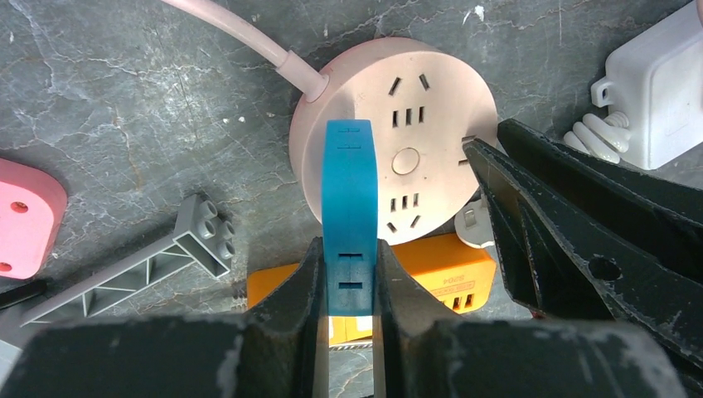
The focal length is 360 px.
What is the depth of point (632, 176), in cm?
13.5
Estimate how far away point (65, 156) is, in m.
0.159
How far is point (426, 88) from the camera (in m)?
0.148
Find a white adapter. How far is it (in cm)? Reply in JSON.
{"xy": [655, 92], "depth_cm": 18.6}
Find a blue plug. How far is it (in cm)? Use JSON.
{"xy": [350, 200], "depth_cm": 10.1}
